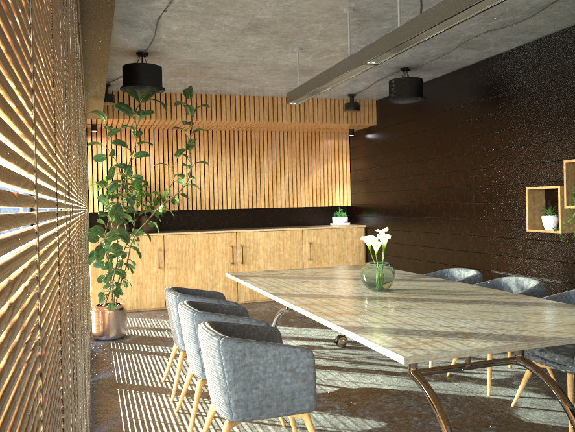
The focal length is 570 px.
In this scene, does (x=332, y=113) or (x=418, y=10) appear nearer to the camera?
(x=418, y=10)

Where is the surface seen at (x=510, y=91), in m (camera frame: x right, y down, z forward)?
(2.68, -1.50, 6.95)

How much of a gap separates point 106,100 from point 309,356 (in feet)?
19.7

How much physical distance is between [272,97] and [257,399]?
690 centimetres

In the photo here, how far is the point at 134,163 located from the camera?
32.6ft

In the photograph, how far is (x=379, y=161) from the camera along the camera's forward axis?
399 inches

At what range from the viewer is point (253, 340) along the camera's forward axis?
11.2 ft

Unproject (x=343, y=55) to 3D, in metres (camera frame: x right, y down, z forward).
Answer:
(0.68, -1.96, 7.01)

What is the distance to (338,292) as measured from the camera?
496 cm

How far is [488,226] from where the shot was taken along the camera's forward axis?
24.3 ft

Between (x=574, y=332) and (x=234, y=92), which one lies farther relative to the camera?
(x=234, y=92)

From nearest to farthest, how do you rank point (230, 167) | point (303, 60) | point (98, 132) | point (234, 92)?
1. point (303, 60)
2. point (234, 92)
3. point (98, 132)
4. point (230, 167)

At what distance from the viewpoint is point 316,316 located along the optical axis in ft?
13.0

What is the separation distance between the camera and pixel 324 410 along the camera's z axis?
186 inches

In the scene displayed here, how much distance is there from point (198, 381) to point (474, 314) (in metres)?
2.05

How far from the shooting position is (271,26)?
19.0 feet

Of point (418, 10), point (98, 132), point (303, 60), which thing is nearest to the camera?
point (418, 10)

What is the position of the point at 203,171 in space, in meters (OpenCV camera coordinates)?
(-1.52, -0.80, 10.32)

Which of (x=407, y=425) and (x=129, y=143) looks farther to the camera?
(x=129, y=143)

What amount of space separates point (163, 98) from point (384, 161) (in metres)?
3.87

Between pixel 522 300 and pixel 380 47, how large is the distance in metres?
2.26

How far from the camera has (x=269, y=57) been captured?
23.0 feet

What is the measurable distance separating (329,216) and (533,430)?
24.1ft
